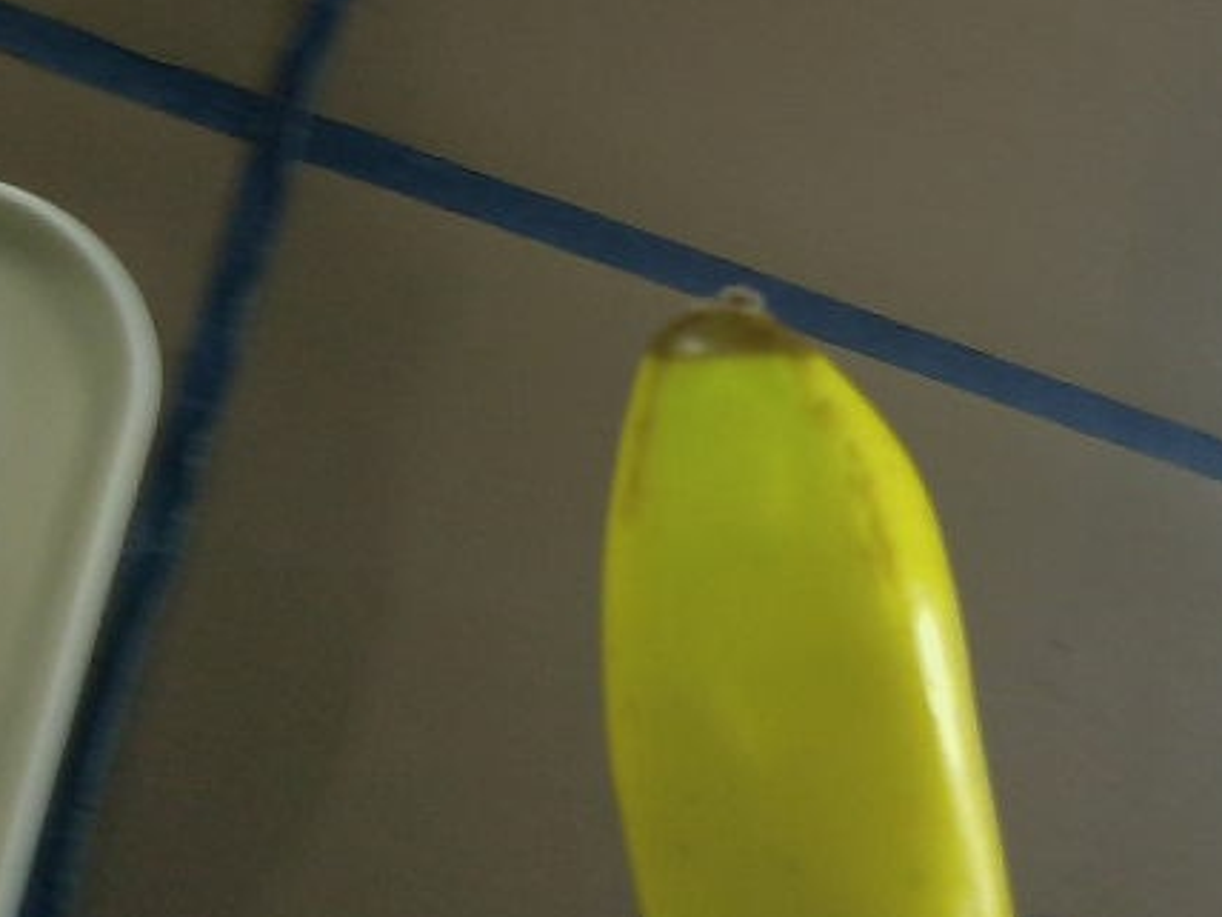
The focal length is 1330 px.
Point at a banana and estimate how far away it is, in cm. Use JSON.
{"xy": [795, 738], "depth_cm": 12.3}
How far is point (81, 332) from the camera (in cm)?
25.3
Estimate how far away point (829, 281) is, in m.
0.306
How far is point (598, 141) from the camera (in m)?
0.290
